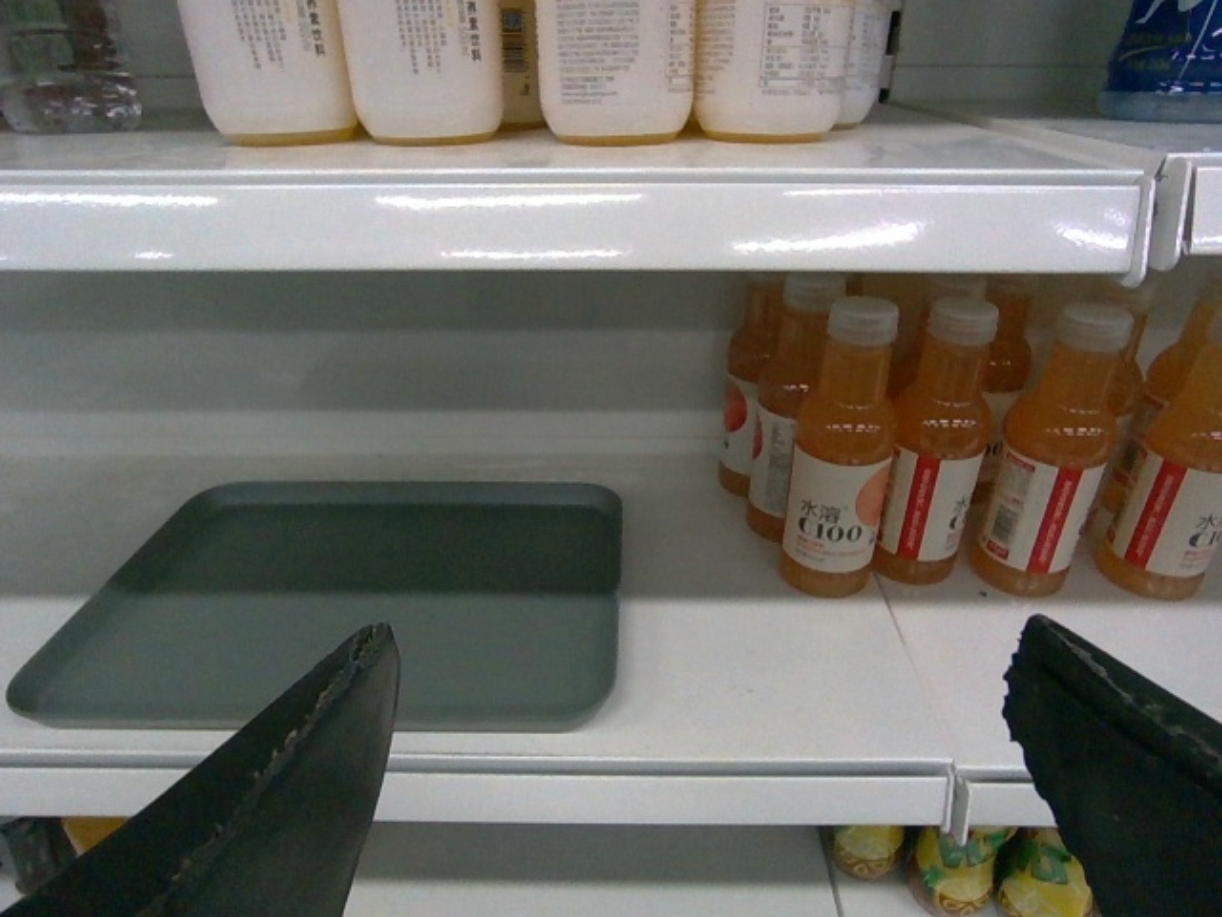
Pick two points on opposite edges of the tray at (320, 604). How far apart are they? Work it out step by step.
True size ≈ 35.5 cm
Edges: (87, 602), (618, 607)
Size in the image = √((618 - 87)² + (607 - 602)²) = 531 px
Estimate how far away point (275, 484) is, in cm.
62.6
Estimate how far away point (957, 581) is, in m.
0.532
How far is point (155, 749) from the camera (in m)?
0.407
